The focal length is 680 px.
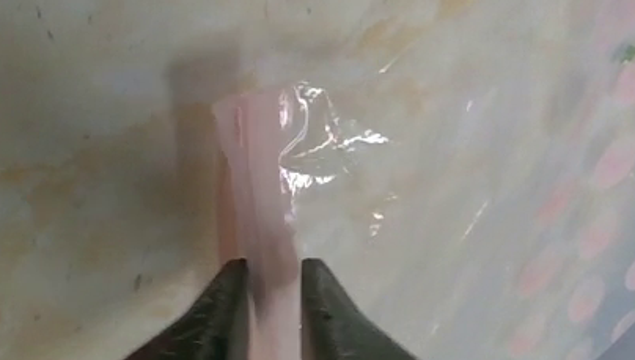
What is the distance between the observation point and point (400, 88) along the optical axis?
177 millimetres

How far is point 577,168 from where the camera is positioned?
294 mm

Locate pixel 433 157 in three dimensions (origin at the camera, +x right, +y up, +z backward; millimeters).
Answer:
(34, 7, -204)

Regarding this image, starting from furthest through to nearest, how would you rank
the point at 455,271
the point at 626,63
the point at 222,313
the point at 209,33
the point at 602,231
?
the point at 602,231 > the point at 626,63 > the point at 455,271 > the point at 209,33 > the point at 222,313

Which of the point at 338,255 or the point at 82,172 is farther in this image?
the point at 338,255

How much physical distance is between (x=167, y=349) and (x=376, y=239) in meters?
0.12

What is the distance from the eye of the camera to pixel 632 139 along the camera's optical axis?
329 mm

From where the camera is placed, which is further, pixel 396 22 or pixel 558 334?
pixel 558 334

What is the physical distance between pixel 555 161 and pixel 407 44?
0.12 metres

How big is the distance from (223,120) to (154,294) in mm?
42

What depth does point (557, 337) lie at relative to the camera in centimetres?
39.6

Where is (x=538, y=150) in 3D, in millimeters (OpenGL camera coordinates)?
(82, 11, -255)

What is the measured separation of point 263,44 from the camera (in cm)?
13.9

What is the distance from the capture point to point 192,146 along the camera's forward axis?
0.453 ft

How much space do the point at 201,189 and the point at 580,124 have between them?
0.18 metres

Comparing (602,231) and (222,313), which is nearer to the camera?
(222,313)

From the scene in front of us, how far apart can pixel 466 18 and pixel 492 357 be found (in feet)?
0.67

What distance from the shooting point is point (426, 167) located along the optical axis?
0.20 metres

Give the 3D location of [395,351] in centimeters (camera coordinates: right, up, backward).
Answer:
(1.1, -2.4, -9.4)

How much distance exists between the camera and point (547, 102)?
0.24 meters

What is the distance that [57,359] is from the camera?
0.14 meters

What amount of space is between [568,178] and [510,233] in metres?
0.04

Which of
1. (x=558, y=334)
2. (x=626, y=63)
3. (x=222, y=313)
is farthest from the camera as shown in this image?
(x=558, y=334)
